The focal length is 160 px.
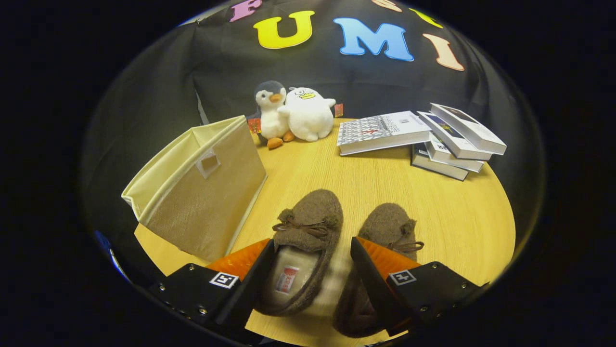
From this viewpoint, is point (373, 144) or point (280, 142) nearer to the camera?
point (373, 144)

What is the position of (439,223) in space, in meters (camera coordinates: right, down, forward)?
(0.236, 0.103, 0.200)

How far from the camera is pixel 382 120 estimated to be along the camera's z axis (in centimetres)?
39.9

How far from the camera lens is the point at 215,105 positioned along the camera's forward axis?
689 millimetres

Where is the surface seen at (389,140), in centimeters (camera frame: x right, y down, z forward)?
(18.3, -9.5, 33.0)

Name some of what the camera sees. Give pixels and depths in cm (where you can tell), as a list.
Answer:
- round wooden table [457, 217]
- white plush [308, 113]: 40.1 cm
- penguin plush [271, 113]: 40.6 cm
- beige fabric storage box [206, 202]: 17.9 cm
- flat book [380, 131]: 35.6 cm

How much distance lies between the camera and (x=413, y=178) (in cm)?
29.5

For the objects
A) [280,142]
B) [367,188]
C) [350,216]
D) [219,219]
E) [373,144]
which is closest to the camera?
[219,219]

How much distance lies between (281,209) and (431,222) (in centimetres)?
29.1

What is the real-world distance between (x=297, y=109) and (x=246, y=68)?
1.639 feet

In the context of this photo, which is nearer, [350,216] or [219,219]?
[219,219]

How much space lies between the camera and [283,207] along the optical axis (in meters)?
0.295

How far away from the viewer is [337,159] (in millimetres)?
382

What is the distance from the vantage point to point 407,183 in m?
0.288

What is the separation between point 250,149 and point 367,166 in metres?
0.261

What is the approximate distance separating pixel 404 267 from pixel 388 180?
258mm

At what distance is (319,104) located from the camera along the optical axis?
1.329ft

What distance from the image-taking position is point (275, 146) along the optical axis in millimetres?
461
